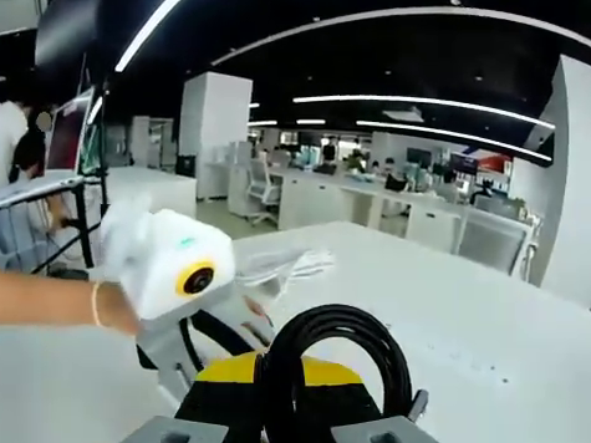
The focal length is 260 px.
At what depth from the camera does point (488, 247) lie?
3.765 feet

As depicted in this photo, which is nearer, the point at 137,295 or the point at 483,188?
the point at 137,295

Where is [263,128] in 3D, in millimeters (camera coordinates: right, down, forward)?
(-659, -1972, 5311)

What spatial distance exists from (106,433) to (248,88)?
17.304 feet

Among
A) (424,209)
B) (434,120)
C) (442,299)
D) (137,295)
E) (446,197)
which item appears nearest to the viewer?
(137,295)

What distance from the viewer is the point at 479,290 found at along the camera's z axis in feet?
1.77

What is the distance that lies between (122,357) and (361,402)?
315 millimetres

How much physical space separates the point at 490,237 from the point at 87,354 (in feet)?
5.25

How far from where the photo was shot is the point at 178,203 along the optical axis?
1.92m

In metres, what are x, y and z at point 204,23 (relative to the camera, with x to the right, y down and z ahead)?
(-1.098, -2.602, 2.533)

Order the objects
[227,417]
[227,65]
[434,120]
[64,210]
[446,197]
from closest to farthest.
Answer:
[227,417]
[64,210]
[446,197]
[227,65]
[434,120]

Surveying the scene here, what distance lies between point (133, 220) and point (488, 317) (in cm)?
60.7

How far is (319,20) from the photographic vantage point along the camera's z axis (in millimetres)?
2297

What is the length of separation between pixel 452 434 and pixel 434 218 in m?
2.06

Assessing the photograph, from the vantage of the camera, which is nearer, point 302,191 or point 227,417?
point 227,417

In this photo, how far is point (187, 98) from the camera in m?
4.41

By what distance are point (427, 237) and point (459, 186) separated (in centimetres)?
292.6

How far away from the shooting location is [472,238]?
47.41 inches

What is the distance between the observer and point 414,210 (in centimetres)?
210.2

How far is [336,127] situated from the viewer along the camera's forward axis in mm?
5086

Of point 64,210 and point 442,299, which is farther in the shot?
point 64,210

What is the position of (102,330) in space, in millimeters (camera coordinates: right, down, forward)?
(-277, 153, 280)

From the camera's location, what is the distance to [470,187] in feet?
12.99
